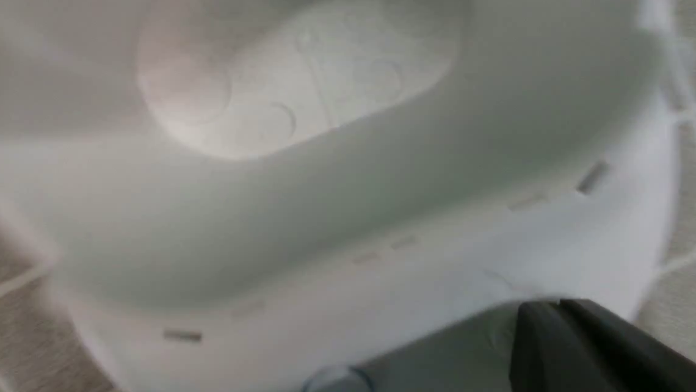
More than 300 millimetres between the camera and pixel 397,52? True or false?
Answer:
False
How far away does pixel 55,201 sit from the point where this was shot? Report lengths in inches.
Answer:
4.4 inches
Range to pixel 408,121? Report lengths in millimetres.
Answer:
118 millimetres
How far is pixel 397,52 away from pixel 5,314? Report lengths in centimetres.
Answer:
10.7 centimetres
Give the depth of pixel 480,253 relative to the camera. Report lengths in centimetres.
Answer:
11.2 centimetres
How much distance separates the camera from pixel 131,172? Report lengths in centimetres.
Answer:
11.1 centimetres
